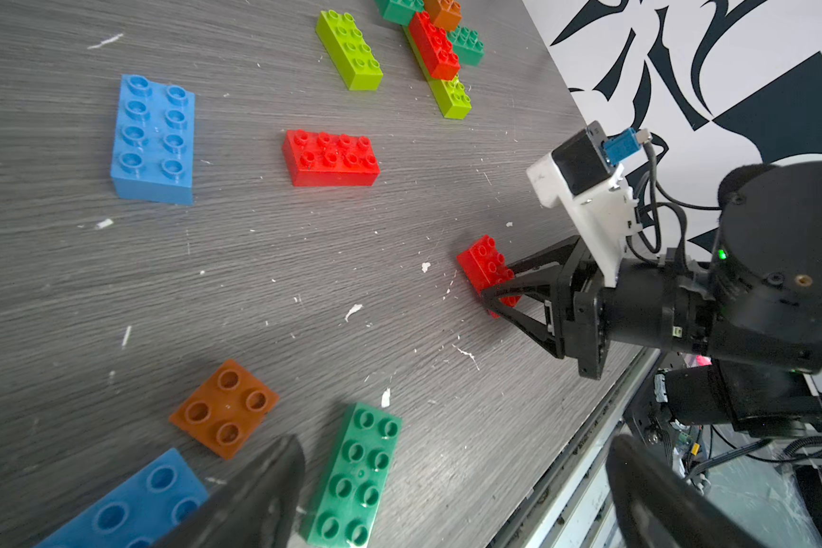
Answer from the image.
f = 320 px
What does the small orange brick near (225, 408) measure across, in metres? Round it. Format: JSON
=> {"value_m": 0.03}
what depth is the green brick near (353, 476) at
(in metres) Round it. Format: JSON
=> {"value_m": 0.17}
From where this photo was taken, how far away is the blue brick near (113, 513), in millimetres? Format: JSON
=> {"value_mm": 120}
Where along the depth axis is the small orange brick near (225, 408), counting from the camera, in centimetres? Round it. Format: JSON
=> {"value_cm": 15}
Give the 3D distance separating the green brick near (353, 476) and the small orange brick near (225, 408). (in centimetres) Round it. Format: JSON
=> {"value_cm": 7}
